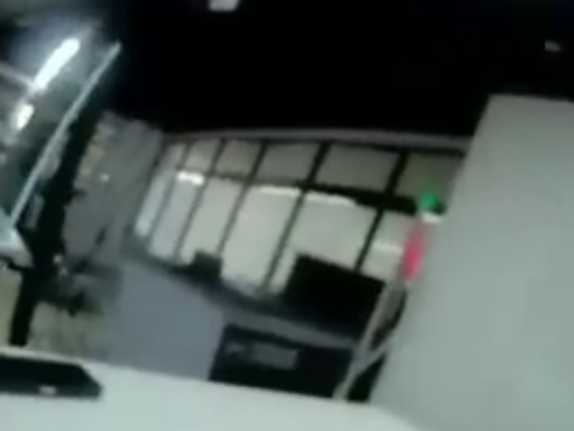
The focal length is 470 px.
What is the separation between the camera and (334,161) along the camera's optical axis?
4938mm

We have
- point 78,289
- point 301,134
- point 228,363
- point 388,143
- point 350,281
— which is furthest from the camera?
point 301,134

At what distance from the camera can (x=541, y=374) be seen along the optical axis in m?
2.730

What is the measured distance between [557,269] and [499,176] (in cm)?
91.6

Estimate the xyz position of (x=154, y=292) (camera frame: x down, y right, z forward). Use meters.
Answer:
(0.402, -0.751, 2.575)

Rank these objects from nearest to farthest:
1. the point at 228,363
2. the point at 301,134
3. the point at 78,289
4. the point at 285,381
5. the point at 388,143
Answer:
the point at 228,363 < the point at 285,381 < the point at 78,289 < the point at 388,143 < the point at 301,134

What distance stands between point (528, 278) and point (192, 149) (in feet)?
15.237

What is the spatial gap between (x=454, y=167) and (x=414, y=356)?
5.714 feet

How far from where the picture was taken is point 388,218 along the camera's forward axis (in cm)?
426.2

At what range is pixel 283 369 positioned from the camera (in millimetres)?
2582

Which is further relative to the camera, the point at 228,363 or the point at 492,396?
the point at 492,396

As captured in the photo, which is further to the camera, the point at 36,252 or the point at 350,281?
the point at 350,281

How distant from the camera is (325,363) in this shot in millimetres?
2913

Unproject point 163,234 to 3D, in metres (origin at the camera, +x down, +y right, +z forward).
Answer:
(0.192, -1.595, 5.994)

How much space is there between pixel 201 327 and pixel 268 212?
2.993 meters

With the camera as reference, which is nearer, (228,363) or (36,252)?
(36,252)

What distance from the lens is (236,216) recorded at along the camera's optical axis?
544.4 centimetres

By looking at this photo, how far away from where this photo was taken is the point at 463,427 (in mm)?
2911

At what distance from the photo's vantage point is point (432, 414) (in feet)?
10.151

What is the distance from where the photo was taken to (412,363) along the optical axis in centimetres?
334.5

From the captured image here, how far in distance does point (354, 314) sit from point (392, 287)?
1.233 ft

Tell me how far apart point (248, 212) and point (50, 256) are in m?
4.708

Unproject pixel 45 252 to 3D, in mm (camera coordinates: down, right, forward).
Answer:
(34, -364, 646)
